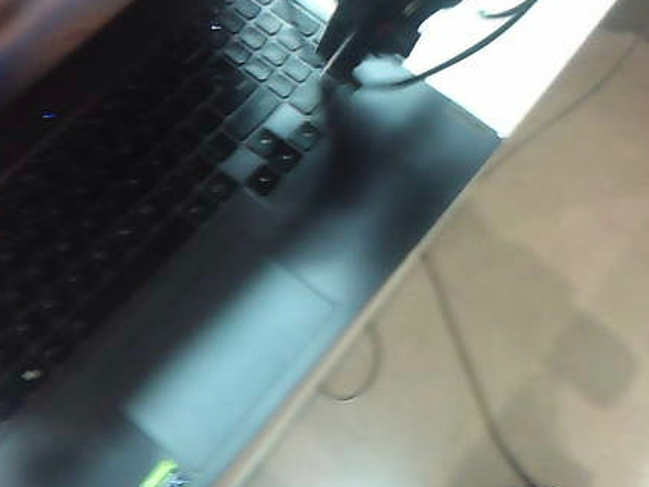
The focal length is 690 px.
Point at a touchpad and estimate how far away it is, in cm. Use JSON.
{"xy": [239, 331], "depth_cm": 39.0}
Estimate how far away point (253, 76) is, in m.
0.45
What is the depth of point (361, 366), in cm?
118.0
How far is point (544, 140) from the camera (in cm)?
134.7
